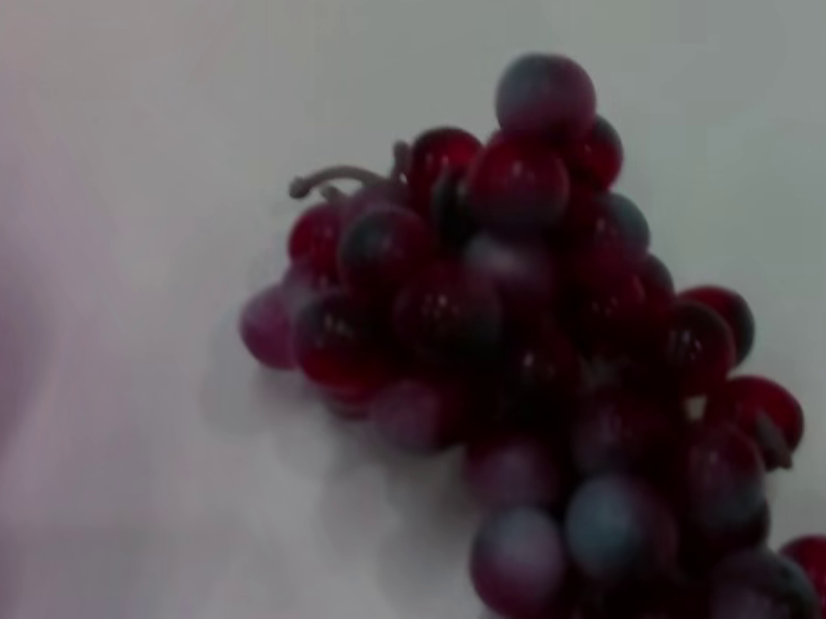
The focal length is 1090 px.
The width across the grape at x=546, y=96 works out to 2 centimeters.
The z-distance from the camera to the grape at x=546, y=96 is 20 centimeters.
